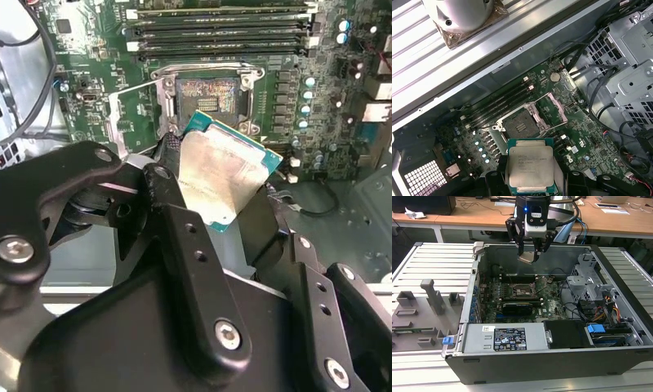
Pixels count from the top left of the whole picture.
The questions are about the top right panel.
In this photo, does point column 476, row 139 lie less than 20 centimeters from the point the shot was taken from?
Nope
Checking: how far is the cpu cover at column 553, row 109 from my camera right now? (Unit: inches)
Approx. 13.1 inches
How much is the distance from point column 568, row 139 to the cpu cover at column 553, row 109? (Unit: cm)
Approx. 6.6 centimeters
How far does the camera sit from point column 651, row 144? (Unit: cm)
Approx. 25.0 centimeters
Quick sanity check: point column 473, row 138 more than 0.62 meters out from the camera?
Nope
